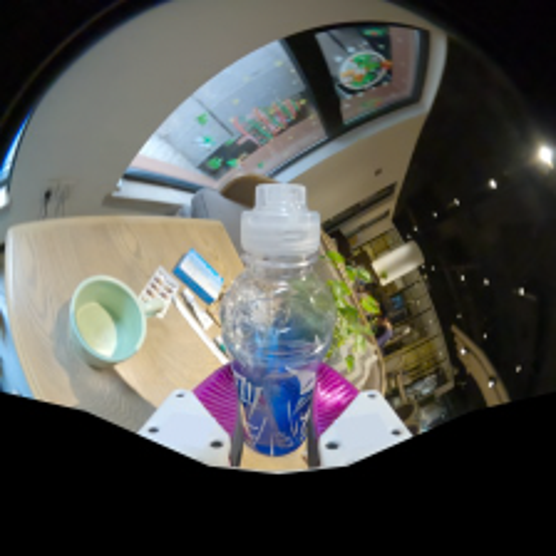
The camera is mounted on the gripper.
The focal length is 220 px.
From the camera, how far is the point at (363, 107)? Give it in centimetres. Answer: ~113.3 centimeters
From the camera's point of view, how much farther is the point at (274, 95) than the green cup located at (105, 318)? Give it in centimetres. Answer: ~59.9 centimeters
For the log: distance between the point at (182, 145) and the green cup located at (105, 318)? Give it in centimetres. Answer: ~103.5 centimeters
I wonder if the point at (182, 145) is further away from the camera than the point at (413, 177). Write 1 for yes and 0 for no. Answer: 0
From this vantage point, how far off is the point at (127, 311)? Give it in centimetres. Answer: ~22.8 centimeters
